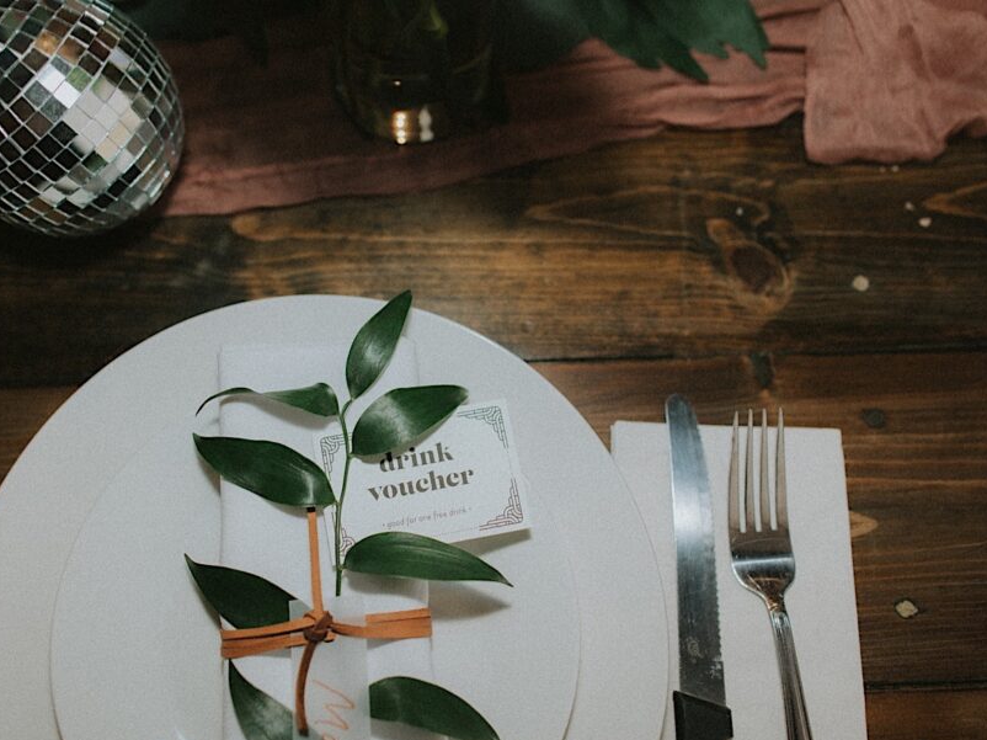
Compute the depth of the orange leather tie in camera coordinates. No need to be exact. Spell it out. forty-seven centimetres
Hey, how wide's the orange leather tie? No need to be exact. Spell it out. eight centimetres
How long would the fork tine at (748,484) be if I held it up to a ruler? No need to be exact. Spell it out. five centimetres
